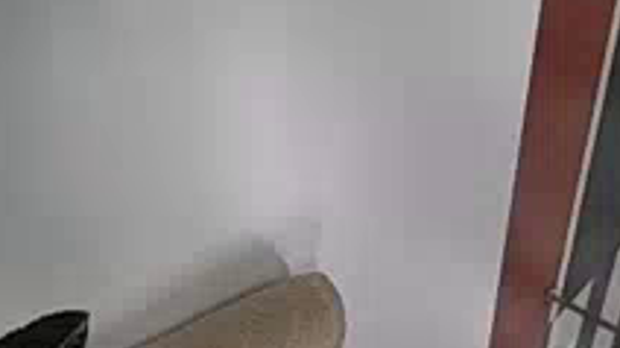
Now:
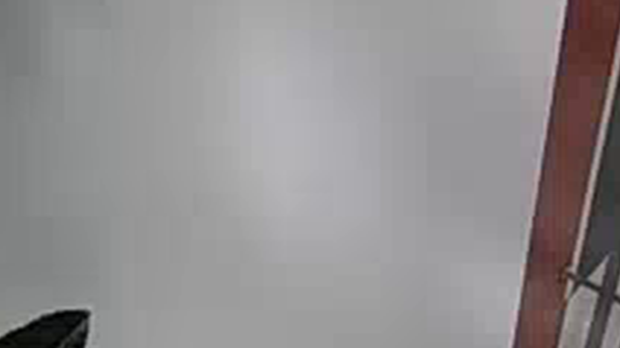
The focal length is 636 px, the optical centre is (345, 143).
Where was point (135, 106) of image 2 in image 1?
[103, 149]
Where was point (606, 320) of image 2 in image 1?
[591, 343]
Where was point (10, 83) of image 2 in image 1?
out of view
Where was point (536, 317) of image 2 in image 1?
[521, 339]
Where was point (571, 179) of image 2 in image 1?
[556, 202]
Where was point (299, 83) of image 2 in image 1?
[265, 124]
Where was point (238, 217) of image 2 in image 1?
[203, 252]
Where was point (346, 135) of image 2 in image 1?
[312, 172]
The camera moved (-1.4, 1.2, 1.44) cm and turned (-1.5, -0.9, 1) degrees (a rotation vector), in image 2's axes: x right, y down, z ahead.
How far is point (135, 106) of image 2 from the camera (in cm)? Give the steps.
In image 1: (103, 149)
Lens distortion: small
Without the rotation = (103, 149) rotated by (1.5, 0.9, -1) degrees = (114, 136)
Disparity in y = 136 - 106 = 30 px
Pixels from centre = 136 - 143 = -7 px
Depth = (focal length * move down - pixels from centre * move ahead) / disparity = (636 * 1.2 - (-7) * 1.44) / 30 = (763.2 - (-10.08)) / 30 = 773.28 / 30 = 25.8 cm
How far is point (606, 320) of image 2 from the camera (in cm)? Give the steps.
In image 1: (591, 343)
Lens distortion: small
Without the rotation = (591, 343) rotated by (1.5, 0.9, -1) degrees = (604, 322)
Disparity in x = 604 - 606 = -2 px, too small to triangulate
Estimated depth ~ 458.5 cm
